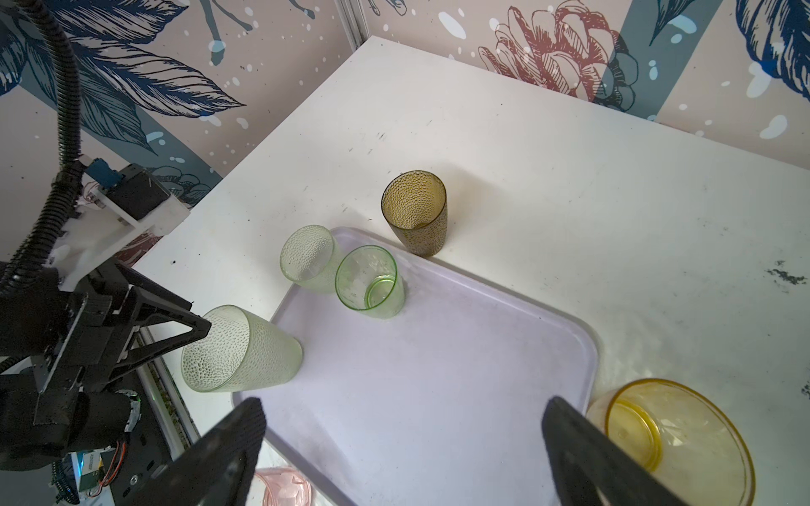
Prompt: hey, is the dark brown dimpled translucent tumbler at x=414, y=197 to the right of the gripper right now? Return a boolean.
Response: True

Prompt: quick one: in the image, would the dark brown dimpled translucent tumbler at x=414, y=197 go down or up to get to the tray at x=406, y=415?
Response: Down

